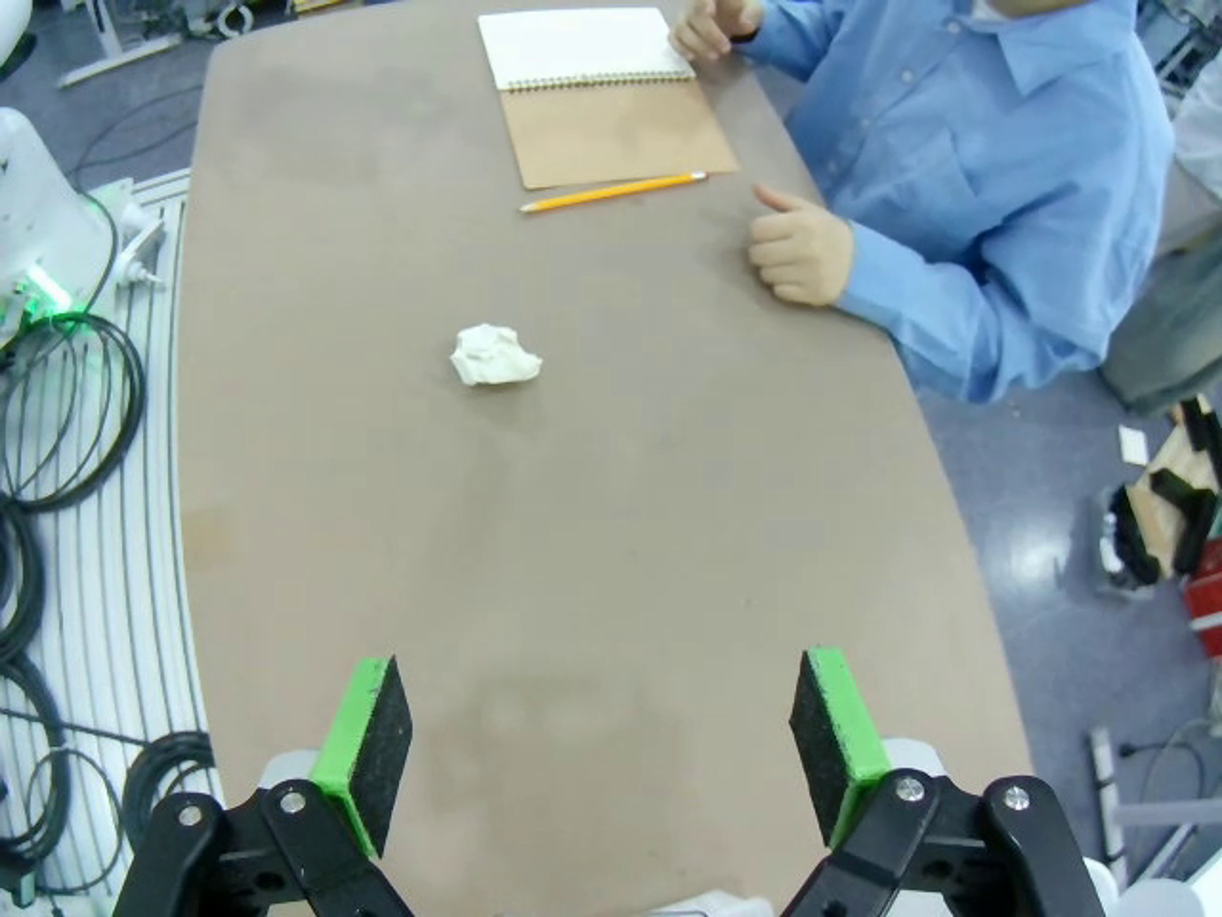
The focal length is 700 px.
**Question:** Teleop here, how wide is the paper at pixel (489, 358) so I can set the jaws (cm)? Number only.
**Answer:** 5.5

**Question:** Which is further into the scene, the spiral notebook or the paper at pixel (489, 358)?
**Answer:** spiral notebook

